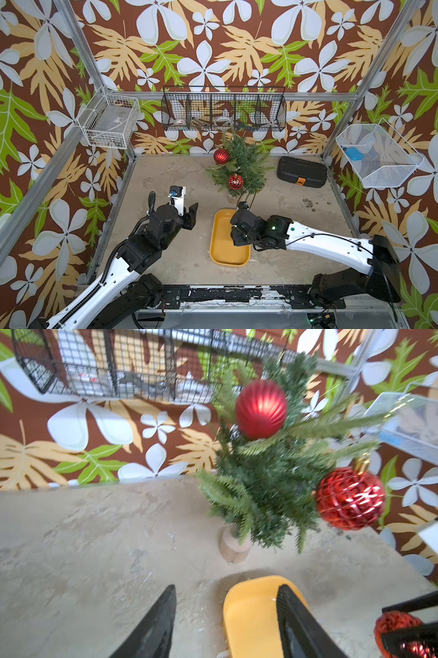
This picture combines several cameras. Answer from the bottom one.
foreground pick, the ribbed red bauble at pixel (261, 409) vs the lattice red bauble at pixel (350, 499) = lattice red bauble
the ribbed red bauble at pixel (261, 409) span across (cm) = 5.4
